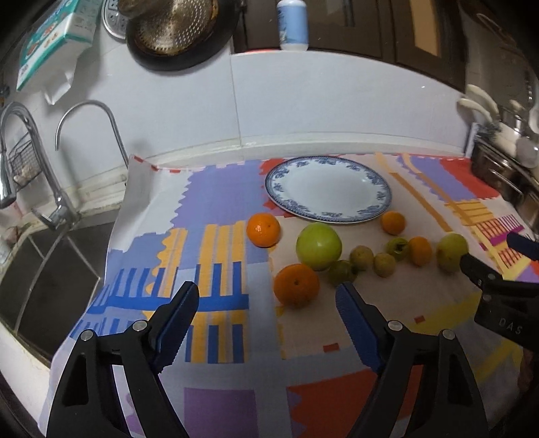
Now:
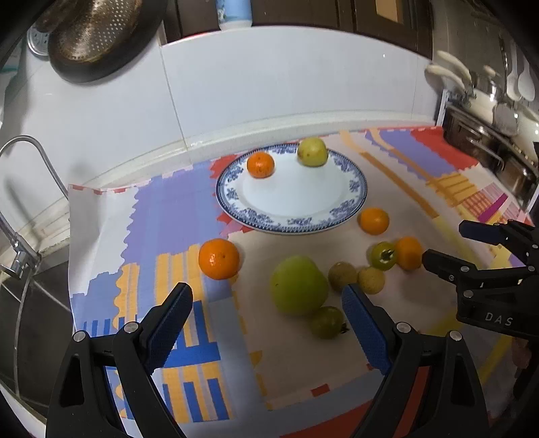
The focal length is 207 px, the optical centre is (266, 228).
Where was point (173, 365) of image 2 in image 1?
[204, 309]
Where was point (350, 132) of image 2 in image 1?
[384, 154]
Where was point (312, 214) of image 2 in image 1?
[343, 211]
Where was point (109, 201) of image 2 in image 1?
[163, 178]
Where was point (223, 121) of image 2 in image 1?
[276, 128]
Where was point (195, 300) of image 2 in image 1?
[236, 261]
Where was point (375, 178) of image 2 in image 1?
[399, 193]
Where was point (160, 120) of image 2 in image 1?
[222, 117]
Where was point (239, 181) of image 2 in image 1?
[285, 178]
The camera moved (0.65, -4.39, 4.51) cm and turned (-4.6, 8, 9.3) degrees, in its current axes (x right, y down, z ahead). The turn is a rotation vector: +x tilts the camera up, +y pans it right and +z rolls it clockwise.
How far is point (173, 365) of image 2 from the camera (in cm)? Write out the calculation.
Same point in image 1: (204, 309)
Lens distortion: too large to triangulate
Depth by eye ~ 14.0 cm
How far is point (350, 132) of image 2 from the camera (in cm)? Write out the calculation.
Same point in image 1: (384, 154)
Lens distortion: too large to triangulate
Depth by eye ~ 38.7 cm
